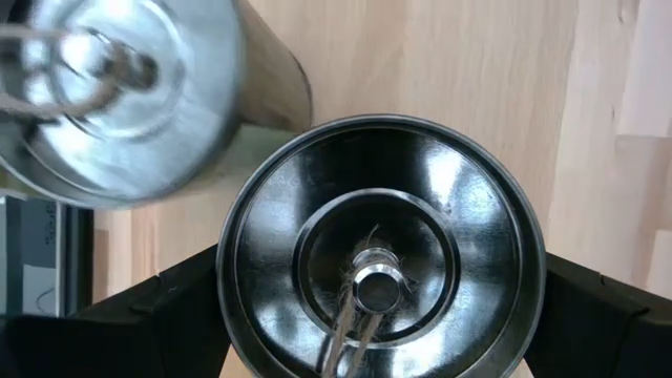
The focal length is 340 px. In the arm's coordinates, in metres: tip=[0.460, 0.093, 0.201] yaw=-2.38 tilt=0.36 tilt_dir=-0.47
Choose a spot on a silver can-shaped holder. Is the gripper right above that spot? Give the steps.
Silver can-shaped holder: at (380, 247)
Going straight down, the gripper lands at: (370, 251)
Offset right in the picture: about 0.003 m
Offset up in the picture: about 0.005 m
Picture right, in the arm's axes = (cos(yaw), sin(yaw)) = (cos(-2.38), sin(-2.38)) = (-0.724, -0.690)
Picture up, in the arm's axes = (-sin(yaw), cos(yaw)) = (0.690, -0.724)
Move = offset right * picture right + offset up * picture up = 0.003 * (-0.724, -0.690) + 0.005 * (0.690, -0.724) = (0.001, -0.006) m
Goal = tip + move = (0.460, 0.093) + (0.001, -0.006) = (0.461, 0.087) m
Length of the move = sqrt(0.001^2 + (-0.006)^2) = 0.006 m
Lined up (within 0.02 m)? 0.006 < 0.02, so yes
